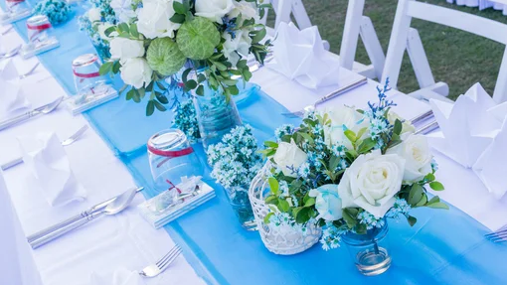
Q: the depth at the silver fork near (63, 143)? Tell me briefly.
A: Somewhere near 5.7 ft.
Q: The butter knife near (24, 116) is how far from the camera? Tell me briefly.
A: About 6.1 ft.
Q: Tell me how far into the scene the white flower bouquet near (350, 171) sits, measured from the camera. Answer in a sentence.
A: It's roughly 3.6 ft from the lens.
